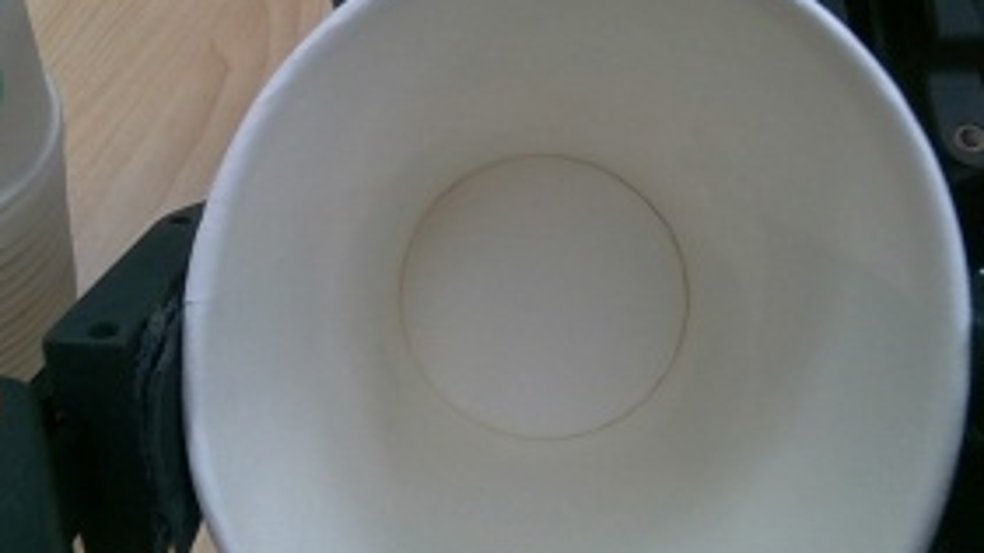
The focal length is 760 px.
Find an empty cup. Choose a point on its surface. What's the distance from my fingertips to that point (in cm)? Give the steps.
Where the fingertips would meet: pixel (506, 278), depth: about 11.2 cm
Empty cup: pixel (555, 323), depth: about 10.2 cm
Forward = object depth - fingertip depth = 10.2 - 11.2 = -1.0 cm
Right of the fingertips: about 0.5 cm
Down from the fingertips: about 0.5 cm
Distance = sqrt(forward^2 + right^2 + down^2) = sqrt((-1.0)^2 + 0.5^2 + 0.5^2) = 1.2 cm
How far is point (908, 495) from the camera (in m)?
0.066
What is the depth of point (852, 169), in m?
0.070
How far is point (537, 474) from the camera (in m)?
0.092
